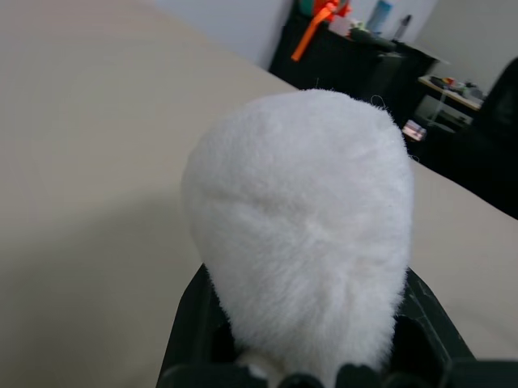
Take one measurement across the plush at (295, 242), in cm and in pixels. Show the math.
Actual size: about 4.8 cm
Endpoints: (209, 276), (413, 198)
Size in the image = sqrt((413 - 209)^2 + (276 - 198)^2) = 218 px
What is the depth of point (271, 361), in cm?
5.9
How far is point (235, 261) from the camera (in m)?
0.062
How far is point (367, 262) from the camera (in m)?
0.061
